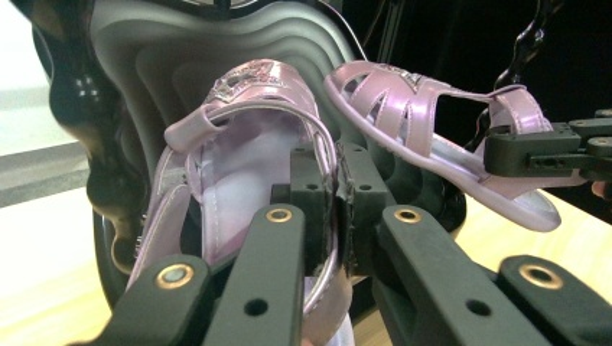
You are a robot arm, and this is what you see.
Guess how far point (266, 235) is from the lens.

7.0 centimetres.

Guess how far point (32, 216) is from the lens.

34.3 centimetres.

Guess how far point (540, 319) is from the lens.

5.1 centimetres.

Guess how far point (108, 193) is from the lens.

17.7 centimetres.

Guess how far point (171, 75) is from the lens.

23.1 centimetres.

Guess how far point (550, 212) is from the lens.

20.2 centimetres.

